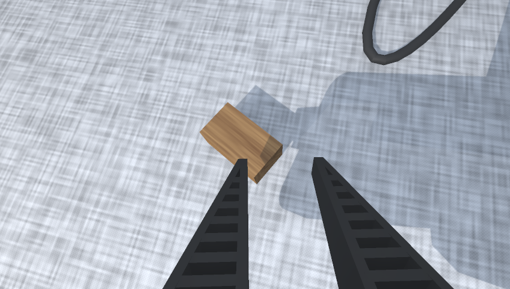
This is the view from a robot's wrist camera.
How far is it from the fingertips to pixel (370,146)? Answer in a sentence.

It measures 2.7 inches.

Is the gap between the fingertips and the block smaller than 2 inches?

Yes.

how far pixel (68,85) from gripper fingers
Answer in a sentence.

It's 6.9 inches.

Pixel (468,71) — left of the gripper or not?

No.

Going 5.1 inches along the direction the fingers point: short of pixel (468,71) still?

No.

